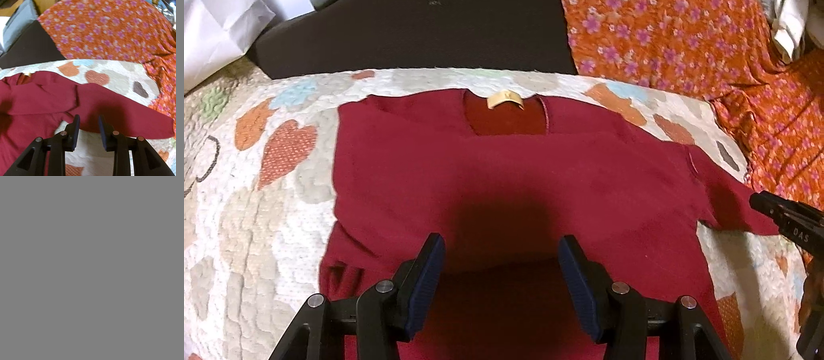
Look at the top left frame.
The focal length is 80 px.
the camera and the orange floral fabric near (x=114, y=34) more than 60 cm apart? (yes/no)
no

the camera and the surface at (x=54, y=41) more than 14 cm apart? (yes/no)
yes

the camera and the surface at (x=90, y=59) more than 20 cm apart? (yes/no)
yes

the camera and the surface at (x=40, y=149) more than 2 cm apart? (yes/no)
yes

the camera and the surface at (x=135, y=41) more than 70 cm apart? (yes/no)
no

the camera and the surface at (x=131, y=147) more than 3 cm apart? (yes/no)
yes

